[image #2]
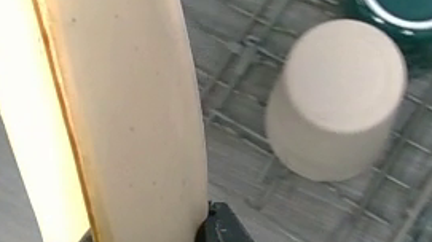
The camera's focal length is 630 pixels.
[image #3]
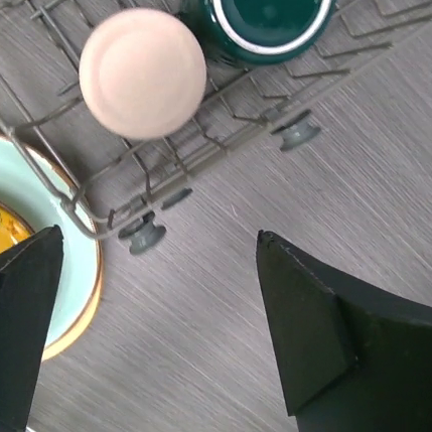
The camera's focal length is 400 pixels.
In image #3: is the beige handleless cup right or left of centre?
Left
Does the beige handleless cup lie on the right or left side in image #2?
Right
